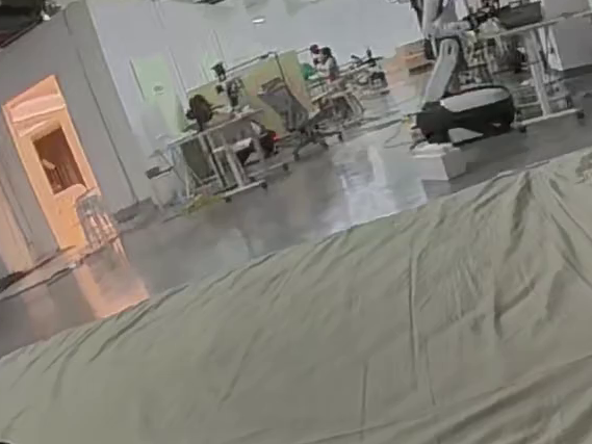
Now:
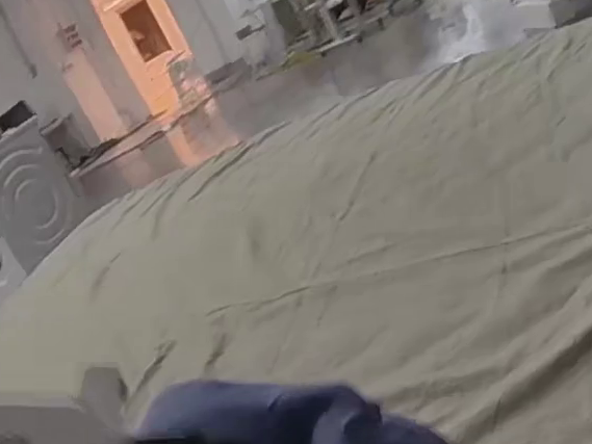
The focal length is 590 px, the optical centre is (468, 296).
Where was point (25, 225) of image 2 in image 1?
out of view
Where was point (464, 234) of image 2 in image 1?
[328, 421]
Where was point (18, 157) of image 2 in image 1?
out of view
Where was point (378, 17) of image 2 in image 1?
[283, 162]
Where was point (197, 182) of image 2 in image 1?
[97, 342]
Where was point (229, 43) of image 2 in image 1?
[138, 181]
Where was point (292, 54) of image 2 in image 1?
[199, 197]
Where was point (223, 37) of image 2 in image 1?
[132, 175]
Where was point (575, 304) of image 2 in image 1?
out of view
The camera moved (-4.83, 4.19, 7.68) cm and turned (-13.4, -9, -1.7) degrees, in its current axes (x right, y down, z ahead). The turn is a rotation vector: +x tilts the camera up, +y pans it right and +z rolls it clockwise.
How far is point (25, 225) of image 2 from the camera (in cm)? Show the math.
Match in image 1: out of view, so can't triangulate
Depth by eye ~ 235.1 cm
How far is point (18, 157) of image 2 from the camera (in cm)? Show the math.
Match in image 1: out of view, so can't triangulate
Depth by eye ~ 232.8 cm
